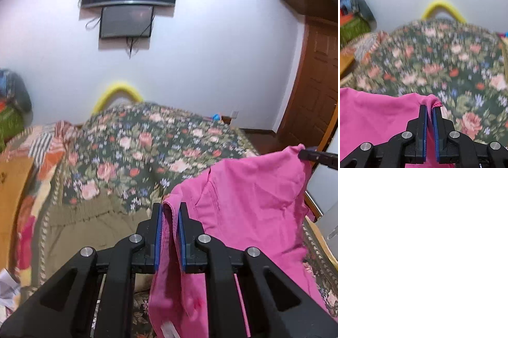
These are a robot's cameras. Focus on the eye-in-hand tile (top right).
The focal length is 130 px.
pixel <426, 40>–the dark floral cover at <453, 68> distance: 22 cm.
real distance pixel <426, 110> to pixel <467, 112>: 20 cm.
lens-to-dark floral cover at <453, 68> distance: 39 cm.
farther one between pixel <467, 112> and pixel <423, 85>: Pixel <423, 85>.
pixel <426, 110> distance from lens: 11 cm.
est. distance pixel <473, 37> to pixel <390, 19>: 134 cm.
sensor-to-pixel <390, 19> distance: 148 cm.
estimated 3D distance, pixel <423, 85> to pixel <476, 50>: 23 cm.
